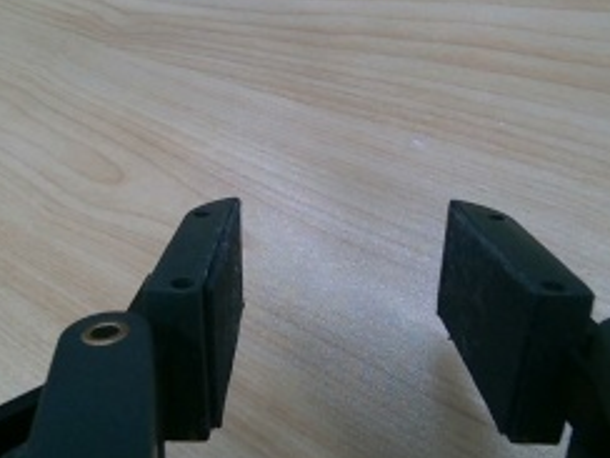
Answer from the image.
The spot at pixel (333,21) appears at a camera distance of 18.6 centimetres.
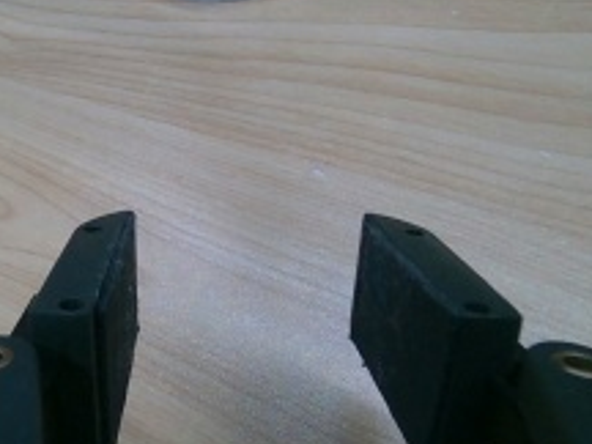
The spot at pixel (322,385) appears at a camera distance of 12.5 centimetres.
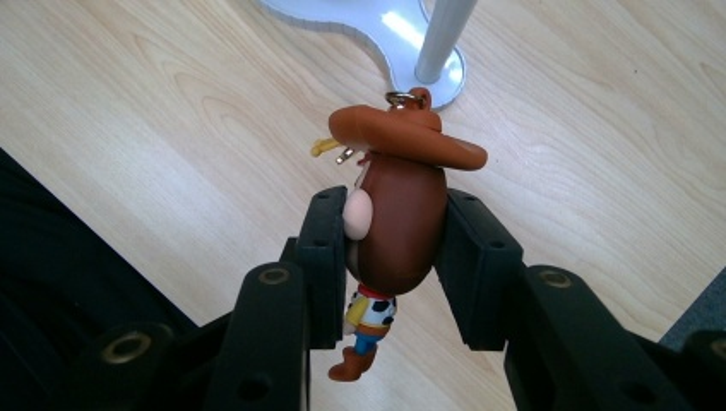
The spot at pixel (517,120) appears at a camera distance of 29.7 centimetres.
